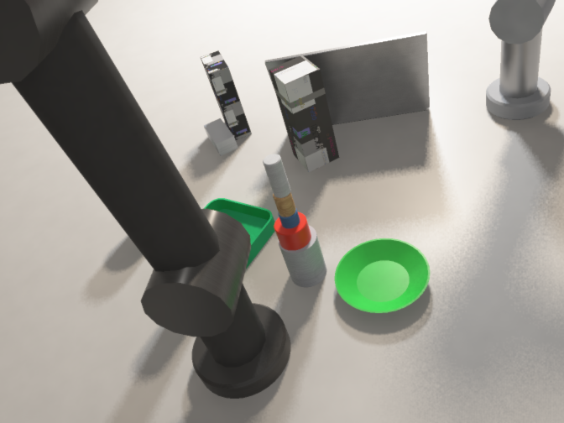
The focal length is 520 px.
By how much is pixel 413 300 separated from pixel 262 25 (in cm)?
113.1

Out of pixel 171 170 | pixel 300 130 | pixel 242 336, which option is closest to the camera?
pixel 171 170

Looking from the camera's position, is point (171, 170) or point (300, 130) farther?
point (300, 130)

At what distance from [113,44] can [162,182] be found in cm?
142.2

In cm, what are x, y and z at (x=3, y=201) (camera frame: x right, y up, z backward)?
(-62.1, 2.1, -121.3)

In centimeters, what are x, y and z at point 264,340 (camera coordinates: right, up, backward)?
(-2.3, -17.6, -72.0)

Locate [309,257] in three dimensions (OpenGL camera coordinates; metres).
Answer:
(0.040, -0.068, -0.773)

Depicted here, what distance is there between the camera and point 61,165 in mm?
1268

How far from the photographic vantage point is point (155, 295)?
1.899 ft

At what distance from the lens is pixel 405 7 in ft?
4.748

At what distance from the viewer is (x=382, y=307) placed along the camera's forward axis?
0.736m

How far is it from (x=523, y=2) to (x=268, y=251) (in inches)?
23.12

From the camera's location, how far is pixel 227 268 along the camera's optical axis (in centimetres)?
59.4

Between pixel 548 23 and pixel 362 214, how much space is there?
73.3 centimetres

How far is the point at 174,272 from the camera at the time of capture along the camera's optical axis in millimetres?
570

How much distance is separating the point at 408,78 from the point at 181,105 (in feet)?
1.977

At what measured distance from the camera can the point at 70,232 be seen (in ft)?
3.511

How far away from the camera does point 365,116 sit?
43.02 inches

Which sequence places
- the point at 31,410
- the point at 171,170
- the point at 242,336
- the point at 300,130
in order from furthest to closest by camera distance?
the point at 300,130 > the point at 31,410 > the point at 242,336 > the point at 171,170

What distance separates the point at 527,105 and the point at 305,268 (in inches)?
21.09

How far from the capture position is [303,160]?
1.019 meters

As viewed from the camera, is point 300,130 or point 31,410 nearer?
point 31,410

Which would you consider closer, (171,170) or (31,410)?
(171,170)
